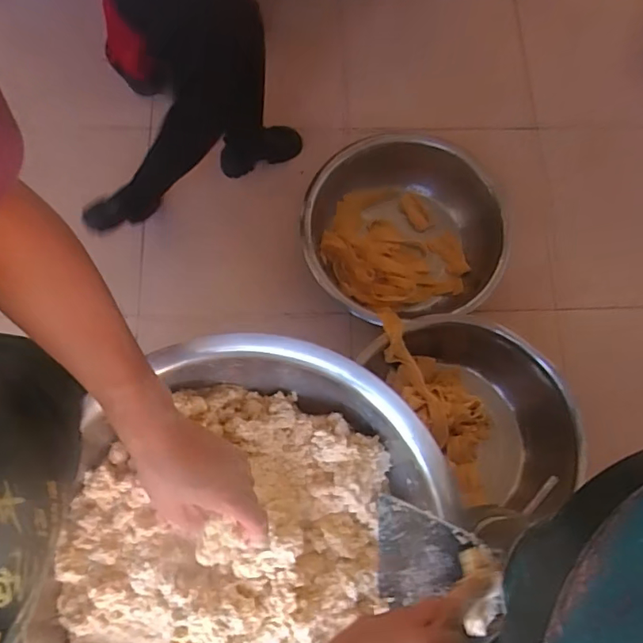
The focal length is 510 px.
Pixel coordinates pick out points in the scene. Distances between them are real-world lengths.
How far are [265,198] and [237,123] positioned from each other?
0.22m

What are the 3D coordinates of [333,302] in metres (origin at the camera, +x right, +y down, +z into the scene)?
(0.033, -0.051, 1.401)

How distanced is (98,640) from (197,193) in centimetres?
116.2

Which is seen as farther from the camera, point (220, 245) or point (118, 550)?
point (220, 245)

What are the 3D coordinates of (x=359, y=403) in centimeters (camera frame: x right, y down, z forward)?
(4.3, 9.2, 58.0)

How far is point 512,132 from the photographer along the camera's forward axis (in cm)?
161.8

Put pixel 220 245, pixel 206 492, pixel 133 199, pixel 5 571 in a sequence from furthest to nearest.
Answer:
pixel 220 245, pixel 133 199, pixel 206 492, pixel 5 571

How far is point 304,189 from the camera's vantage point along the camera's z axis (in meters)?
1.47

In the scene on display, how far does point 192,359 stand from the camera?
1.862ft

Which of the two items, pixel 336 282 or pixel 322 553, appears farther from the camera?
pixel 336 282

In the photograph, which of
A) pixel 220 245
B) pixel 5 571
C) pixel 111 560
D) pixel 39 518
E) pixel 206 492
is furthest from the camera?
pixel 220 245

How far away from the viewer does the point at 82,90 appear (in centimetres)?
158.2

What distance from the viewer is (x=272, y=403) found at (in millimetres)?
627

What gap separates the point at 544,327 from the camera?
5.043ft

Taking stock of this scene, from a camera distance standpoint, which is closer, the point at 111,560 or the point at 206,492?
the point at 206,492

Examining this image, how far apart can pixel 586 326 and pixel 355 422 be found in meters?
1.14

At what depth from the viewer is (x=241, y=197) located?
1.47 meters

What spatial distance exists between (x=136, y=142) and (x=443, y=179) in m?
0.91

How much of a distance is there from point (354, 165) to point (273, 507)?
1.08 metres

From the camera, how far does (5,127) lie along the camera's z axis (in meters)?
0.31

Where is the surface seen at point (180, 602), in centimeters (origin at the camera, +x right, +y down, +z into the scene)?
(-14.4, 28.6, 52.3)

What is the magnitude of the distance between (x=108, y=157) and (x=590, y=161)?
4.853ft

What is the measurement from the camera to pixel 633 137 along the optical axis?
4.942 ft
